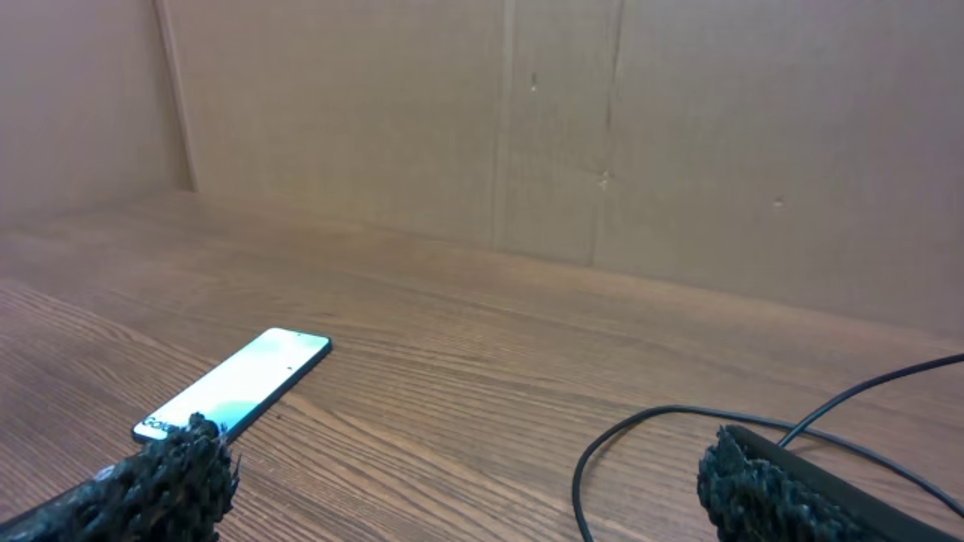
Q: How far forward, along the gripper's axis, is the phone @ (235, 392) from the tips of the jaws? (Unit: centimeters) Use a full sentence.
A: The gripper's remaining advance to be level with the phone @ (235, 392) is 25 cm.
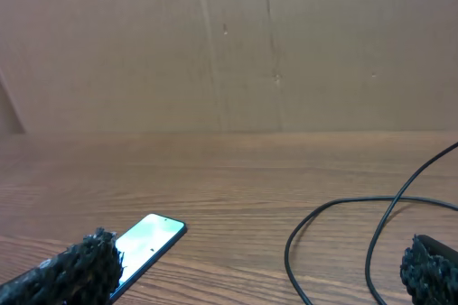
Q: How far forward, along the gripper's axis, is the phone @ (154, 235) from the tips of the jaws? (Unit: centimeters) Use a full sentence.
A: The gripper's remaining advance to be level with the phone @ (154, 235) is 22 cm.
